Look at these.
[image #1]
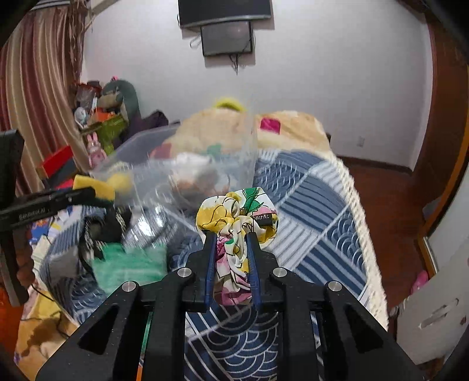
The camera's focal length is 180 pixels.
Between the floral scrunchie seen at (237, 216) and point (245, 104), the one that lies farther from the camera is point (245, 104).
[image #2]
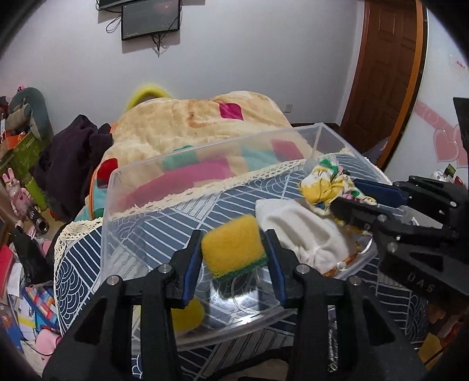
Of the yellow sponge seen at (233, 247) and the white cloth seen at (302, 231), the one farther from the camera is the white cloth.
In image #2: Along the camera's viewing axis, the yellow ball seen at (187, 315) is 102 mm out.
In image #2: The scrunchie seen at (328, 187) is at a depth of 142 mm.
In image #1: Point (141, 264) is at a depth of 148 mm.
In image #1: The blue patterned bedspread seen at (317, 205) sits 201 mm from the camera.
